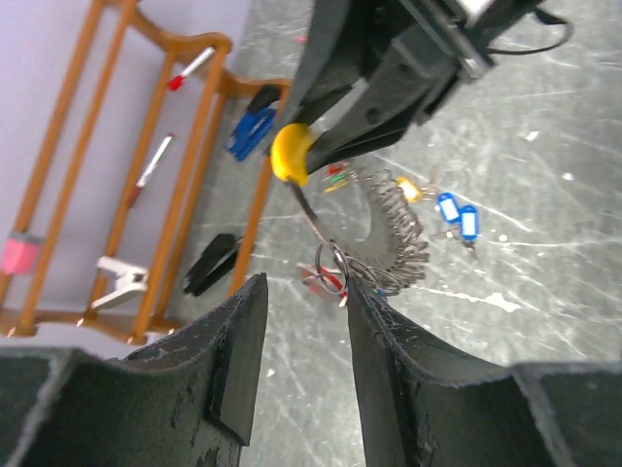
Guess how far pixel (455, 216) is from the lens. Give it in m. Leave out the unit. 0.522
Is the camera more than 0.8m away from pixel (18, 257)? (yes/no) no
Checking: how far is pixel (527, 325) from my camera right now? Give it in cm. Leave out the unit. 45.7
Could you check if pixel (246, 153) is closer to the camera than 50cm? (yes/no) no
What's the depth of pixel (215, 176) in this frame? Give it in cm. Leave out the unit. 76.7
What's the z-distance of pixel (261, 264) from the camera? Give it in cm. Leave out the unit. 66.5
